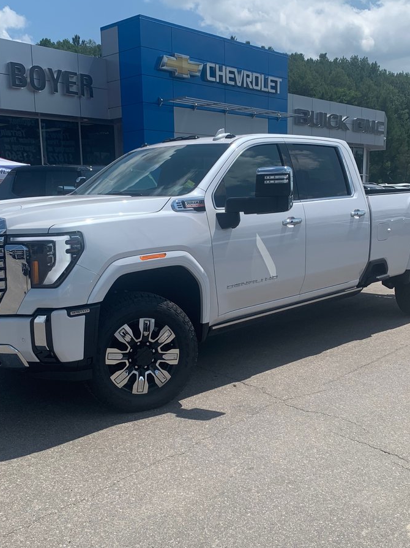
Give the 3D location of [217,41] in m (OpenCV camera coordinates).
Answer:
(0.46, -8.70, 24.19)

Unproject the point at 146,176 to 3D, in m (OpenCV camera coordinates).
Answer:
(-0.51, -0.85, 5.49)

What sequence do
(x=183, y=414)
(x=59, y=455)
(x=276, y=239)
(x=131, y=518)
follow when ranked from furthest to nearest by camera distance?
(x=276, y=239)
(x=183, y=414)
(x=59, y=455)
(x=131, y=518)

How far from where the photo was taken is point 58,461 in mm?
3742

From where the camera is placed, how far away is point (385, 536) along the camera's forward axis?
9.67ft

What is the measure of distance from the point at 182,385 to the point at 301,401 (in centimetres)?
94

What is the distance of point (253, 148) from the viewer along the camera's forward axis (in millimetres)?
5556

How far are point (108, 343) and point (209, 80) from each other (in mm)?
21050

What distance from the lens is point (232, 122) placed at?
25679mm

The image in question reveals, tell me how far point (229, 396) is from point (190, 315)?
72cm

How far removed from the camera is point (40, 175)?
11673 millimetres

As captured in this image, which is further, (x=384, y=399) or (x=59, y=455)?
(x=384, y=399)

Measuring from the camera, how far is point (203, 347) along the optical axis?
6.45 meters

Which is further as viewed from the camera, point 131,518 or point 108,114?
point 108,114

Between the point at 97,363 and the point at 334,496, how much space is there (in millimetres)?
1812

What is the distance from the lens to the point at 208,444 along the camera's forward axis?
4010 mm

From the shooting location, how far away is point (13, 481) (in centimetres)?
348

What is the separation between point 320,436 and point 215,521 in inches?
50.8

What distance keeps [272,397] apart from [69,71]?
61.3 ft

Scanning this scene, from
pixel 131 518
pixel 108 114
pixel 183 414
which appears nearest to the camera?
pixel 131 518

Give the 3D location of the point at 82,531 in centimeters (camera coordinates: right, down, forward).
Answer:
(-60, 126, 297)

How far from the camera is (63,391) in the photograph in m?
5.04

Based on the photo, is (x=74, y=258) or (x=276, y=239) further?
(x=276, y=239)
